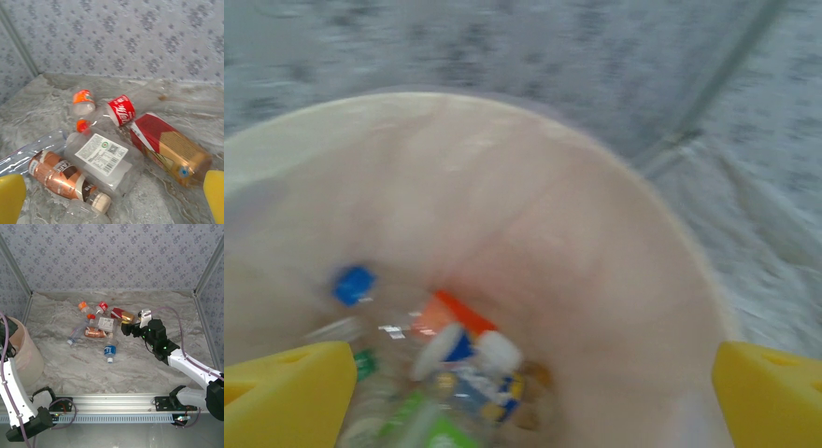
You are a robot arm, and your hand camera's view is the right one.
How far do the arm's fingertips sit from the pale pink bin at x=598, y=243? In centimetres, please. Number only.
14.5
